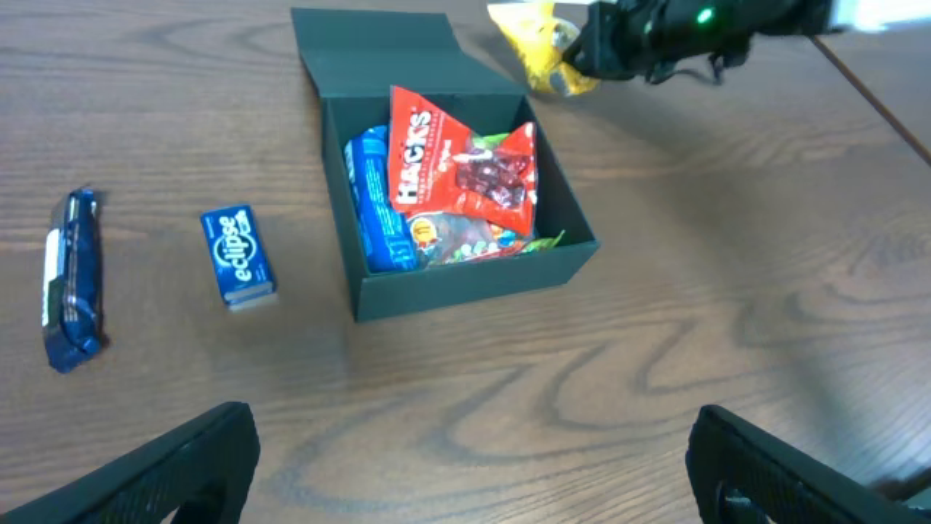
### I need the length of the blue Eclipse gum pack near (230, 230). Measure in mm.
My estimate is 81mm.

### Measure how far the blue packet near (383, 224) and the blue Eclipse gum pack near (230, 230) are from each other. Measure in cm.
They're about 12.3cm apart.

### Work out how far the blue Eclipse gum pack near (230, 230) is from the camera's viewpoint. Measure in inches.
About 15.0in.

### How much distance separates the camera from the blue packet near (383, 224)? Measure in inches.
Depth: 15.5in.

